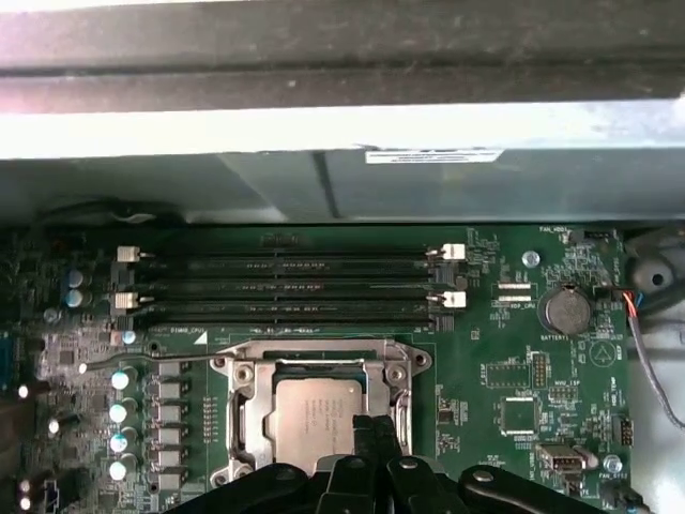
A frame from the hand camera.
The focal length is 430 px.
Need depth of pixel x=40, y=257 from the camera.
20cm
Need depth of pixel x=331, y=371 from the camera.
19cm
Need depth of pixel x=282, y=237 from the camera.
20cm
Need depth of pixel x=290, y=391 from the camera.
19cm
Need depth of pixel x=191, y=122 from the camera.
5cm
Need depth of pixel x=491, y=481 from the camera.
10cm
